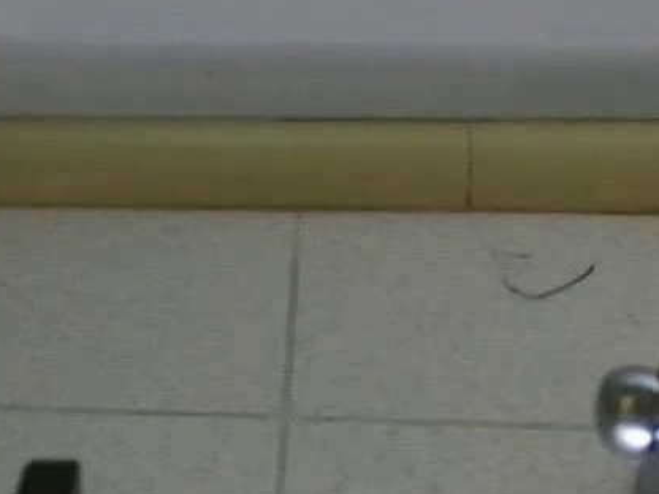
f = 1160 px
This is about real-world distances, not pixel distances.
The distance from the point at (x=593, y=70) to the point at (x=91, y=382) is 18 centimeters.
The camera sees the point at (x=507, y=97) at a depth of 37 centimeters.
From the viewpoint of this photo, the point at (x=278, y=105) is 37 centimeters away.
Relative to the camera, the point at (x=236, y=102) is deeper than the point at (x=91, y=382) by 7 centimeters.
